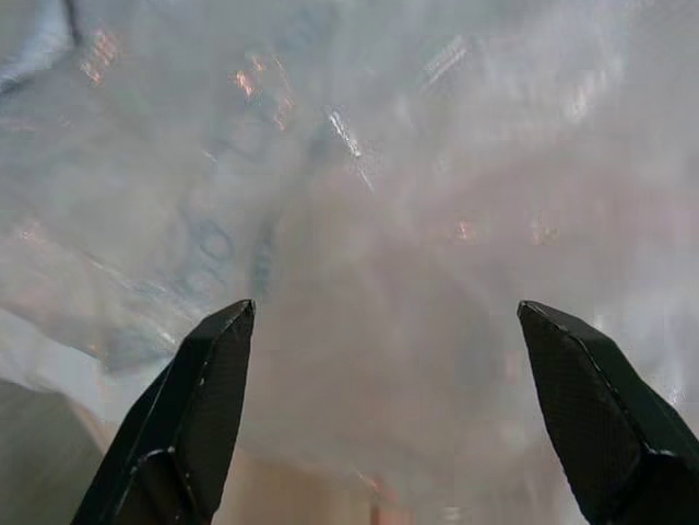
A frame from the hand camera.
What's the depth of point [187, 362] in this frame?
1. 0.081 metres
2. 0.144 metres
1. 0.081 metres
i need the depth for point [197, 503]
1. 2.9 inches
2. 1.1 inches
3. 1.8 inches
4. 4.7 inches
1. 2.9 inches
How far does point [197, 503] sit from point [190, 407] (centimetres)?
1.7 centimetres
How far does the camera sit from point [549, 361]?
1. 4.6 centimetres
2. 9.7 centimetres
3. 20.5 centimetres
2. 9.7 centimetres
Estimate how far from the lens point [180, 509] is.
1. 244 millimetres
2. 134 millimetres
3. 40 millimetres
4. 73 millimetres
4. 73 millimetres
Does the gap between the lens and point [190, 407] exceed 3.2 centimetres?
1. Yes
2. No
1. Yes
